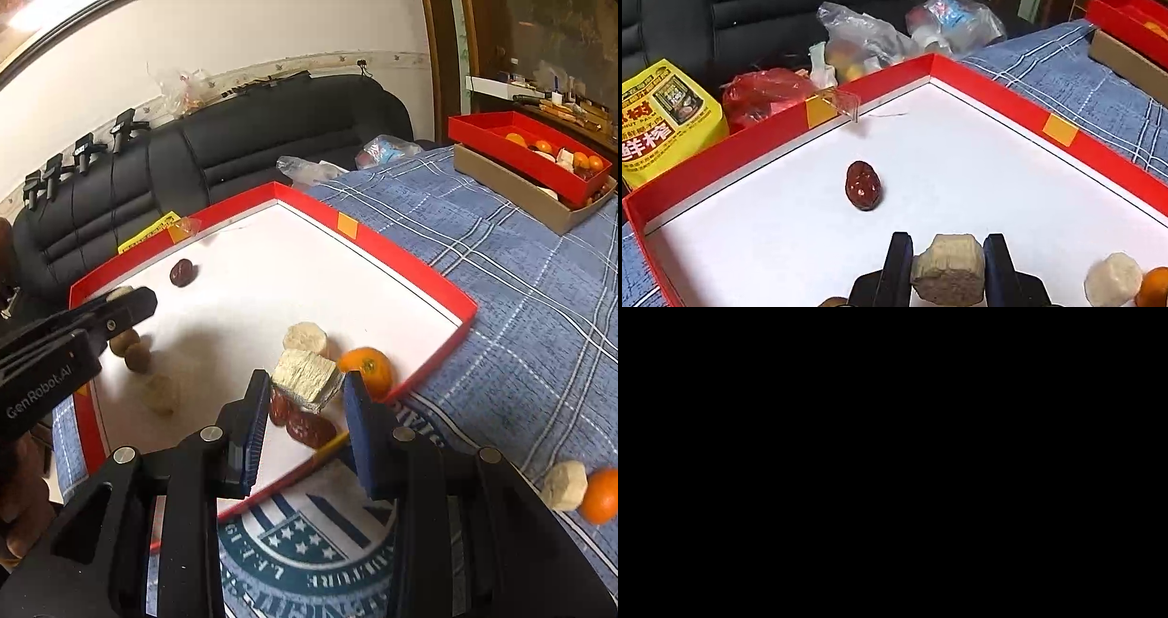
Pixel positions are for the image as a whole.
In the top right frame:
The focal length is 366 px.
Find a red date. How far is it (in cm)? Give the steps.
Pixel: (861, 186)
Opposite edges: (851, 163), (874, 209)
Size in the image = √((874 − 851)² + (209 − 163)²) = 51 px
True size ≈ 2.8 cm
Distance = focal length × true size ÷ size in the image = 366 × 2.8 ÷ 51 = 20.1 cm
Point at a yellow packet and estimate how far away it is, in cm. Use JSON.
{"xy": [653, 120], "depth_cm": 52.3}
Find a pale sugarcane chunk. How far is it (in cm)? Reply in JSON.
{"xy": [949, 269], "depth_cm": 10.7}
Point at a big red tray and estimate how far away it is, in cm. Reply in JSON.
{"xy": [1063, 130], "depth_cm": 26.9}
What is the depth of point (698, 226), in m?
0.158
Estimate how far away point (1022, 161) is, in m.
0.261
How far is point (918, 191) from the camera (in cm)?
21.7
